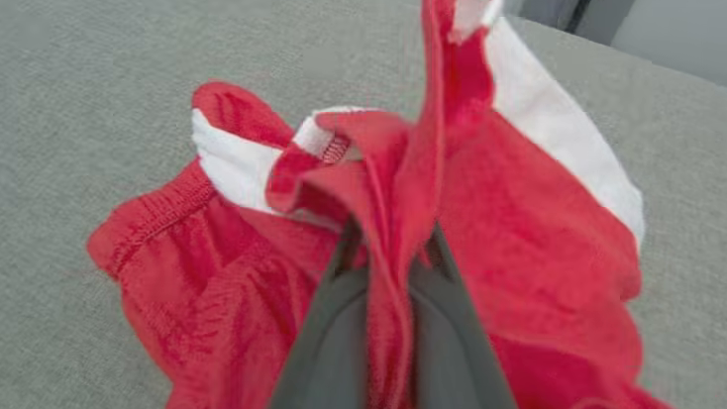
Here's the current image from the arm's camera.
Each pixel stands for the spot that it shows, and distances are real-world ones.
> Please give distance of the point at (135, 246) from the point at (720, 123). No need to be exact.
Around 28 cm.
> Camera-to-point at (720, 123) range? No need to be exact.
Around 24 cm.
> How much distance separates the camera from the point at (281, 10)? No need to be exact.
Around 27 cm.
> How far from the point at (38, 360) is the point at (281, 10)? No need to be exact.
Around 20 cm.
